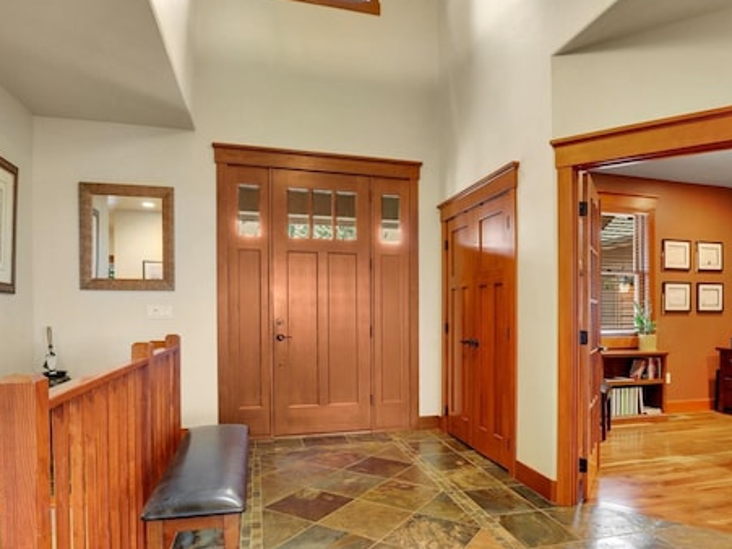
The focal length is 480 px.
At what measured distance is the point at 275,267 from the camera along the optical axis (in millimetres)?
4506

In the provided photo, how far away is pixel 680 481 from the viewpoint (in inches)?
125

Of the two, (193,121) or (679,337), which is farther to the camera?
(679,337)

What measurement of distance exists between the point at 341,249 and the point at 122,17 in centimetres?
246

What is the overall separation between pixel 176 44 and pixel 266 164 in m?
1.28

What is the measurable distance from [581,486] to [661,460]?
1227mm

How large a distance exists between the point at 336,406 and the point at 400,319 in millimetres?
1043

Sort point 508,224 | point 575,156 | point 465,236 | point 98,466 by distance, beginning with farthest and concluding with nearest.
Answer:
point 465,236 → point 508,224 → point 575,156 → point 98,466

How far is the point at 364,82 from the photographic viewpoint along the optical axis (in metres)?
4.79

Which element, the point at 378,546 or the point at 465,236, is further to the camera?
the point at 465,236

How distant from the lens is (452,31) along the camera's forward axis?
4616 mm

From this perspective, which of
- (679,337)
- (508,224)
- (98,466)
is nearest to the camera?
(98,466)

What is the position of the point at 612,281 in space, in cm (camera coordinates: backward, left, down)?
(-543, -288, 9)

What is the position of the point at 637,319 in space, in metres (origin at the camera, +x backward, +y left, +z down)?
(-5.30, -3.11, 0.51)

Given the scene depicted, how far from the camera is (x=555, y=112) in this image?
118 inches

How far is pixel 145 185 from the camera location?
431cm

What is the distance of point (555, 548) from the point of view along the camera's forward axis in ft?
7.62

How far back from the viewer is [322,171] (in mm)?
4653

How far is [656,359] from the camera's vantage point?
201 inches

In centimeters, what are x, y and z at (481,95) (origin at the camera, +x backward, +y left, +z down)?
(-397, -95, -146)

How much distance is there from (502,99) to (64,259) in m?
3.75

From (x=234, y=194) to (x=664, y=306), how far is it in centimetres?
489

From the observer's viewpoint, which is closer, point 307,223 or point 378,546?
point 378,546
